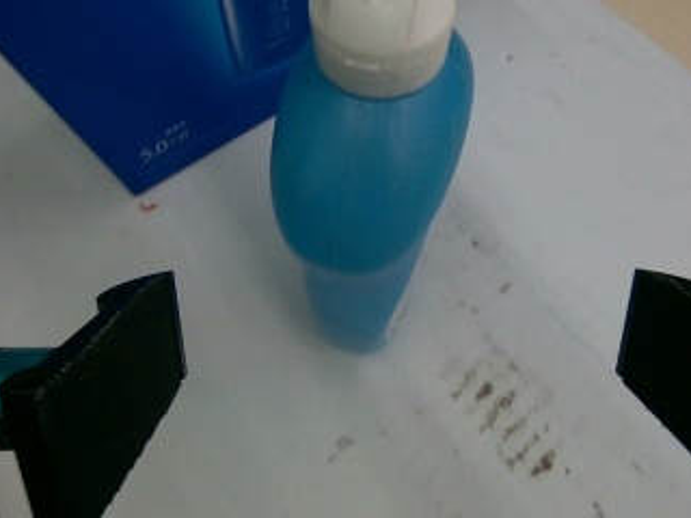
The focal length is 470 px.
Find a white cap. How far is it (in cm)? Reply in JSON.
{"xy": [378, 37], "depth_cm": 9.8}
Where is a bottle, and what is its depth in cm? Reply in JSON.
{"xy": [374, 113], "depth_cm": 11.3}
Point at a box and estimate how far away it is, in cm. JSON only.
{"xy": [156, 72], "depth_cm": 23.5}
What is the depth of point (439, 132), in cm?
12.1
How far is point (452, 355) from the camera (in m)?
0.26
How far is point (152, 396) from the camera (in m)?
0.08
